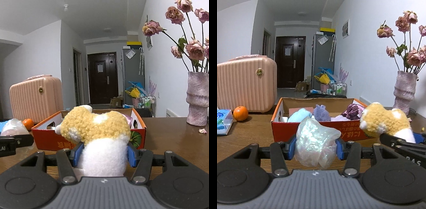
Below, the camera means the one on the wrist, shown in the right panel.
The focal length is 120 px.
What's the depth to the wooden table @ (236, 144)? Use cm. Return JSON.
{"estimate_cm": 25.7}
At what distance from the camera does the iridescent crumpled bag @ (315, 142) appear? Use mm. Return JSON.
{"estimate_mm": 118}
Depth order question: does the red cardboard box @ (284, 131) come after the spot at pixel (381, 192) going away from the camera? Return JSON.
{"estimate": true}
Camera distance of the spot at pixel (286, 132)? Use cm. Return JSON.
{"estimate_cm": 28.0}
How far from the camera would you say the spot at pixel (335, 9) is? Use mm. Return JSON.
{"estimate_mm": 2364}
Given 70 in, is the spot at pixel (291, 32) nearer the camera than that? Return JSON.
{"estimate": false}
